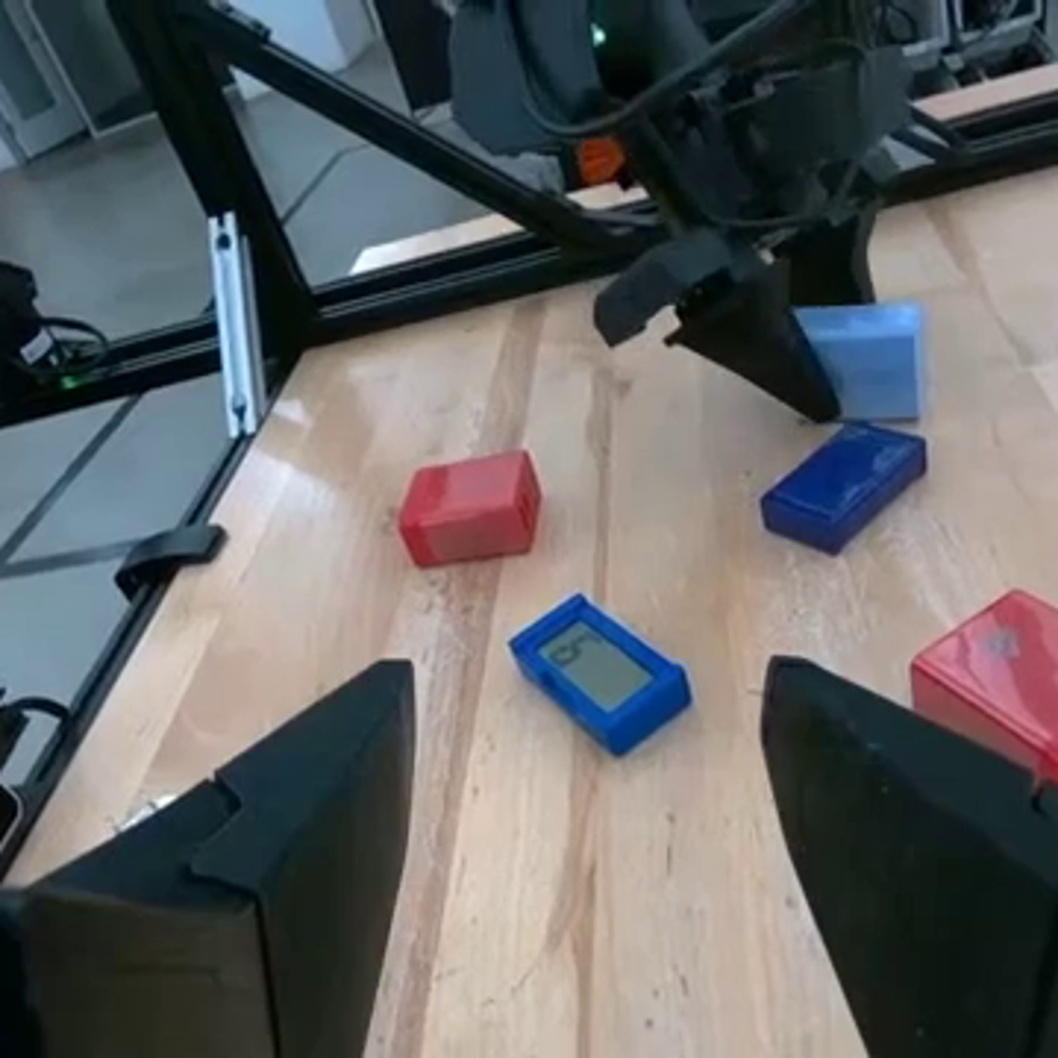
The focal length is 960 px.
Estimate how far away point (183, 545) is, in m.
0.505
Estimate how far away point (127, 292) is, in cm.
319.7
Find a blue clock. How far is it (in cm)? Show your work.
Position in the image: (598, 671)
Edges: (566, 709), (633, 635)
Size in pixels = √((633 - 566)² + (709 - 635)²) = 100 px
Actual size ≈ 3.6 cm
Distance = focal length · actual size / size in pixels = 960 · 3.6 / 100 = 34.6 cm
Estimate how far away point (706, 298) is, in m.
0.377
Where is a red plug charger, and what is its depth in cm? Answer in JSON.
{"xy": [1030, 680], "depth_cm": 25.8}
